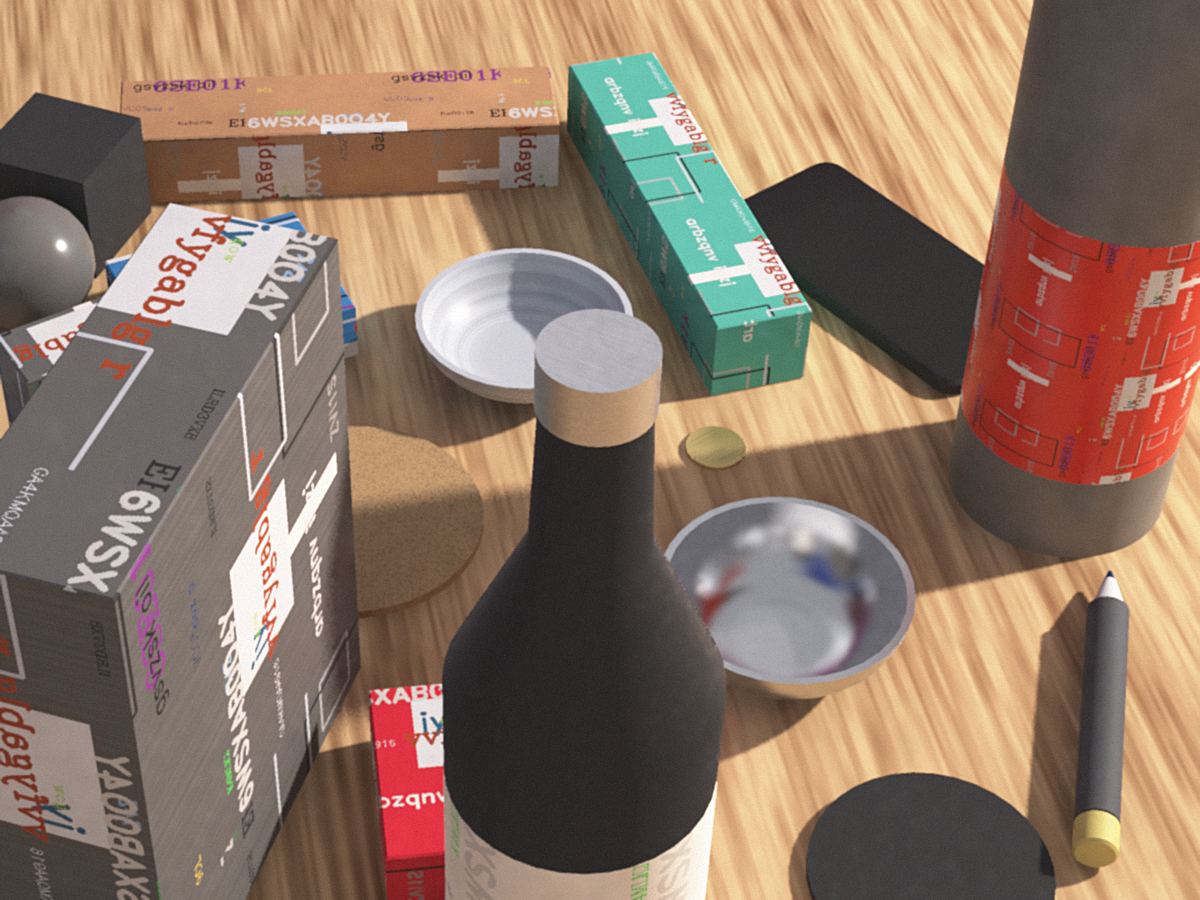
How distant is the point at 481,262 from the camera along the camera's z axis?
1.02 m

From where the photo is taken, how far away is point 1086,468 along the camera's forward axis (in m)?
0.90

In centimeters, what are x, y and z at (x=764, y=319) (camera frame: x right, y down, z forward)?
(6.8, -5.4, 97.6)

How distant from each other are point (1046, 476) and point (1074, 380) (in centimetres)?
5.0

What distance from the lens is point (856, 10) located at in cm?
121.8

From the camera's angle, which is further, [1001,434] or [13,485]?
[1001,434]

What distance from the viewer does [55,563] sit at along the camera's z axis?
2.081 ft

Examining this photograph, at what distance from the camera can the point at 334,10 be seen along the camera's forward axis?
120.1 cm

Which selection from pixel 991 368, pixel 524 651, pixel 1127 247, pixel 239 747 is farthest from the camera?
pixel 991 368

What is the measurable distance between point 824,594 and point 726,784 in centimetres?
9.8

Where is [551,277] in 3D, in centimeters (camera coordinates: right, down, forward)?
(-2.1, -7.5, 102.5)

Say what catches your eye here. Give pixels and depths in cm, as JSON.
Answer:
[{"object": "box", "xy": [687, 225], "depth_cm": 102.0}, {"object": "coin", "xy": [715, 448], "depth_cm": 97.0}]

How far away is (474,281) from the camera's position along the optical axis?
102.0cm

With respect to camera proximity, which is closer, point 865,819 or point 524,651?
point 524,651

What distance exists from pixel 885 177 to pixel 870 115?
50 millimetres

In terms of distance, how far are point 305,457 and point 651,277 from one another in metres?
0.32

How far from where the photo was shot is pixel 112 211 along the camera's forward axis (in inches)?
40.85

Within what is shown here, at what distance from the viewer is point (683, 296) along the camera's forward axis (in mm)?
1005
